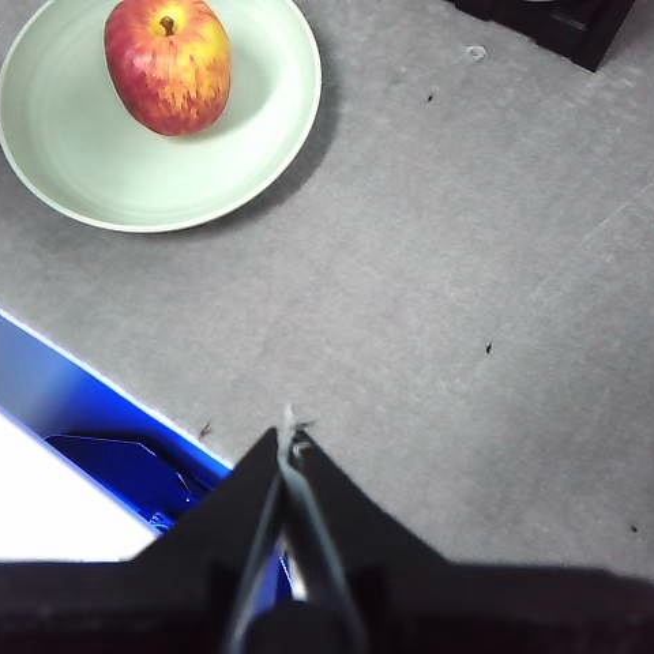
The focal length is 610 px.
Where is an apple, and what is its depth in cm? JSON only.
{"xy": [165, 47], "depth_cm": 32.4}
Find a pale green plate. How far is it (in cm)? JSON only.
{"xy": [105, 170], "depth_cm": 38.2}
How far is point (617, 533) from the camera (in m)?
0.310
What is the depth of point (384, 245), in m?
0.363
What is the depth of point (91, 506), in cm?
32.5
